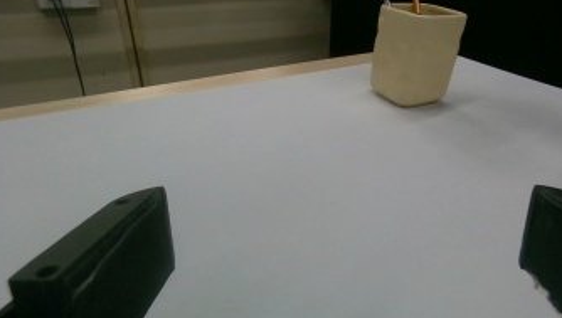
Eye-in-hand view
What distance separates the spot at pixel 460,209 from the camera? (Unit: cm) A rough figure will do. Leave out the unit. 28
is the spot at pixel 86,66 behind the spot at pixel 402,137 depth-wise yep
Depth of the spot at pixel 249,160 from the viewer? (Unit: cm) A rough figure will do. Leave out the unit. 34
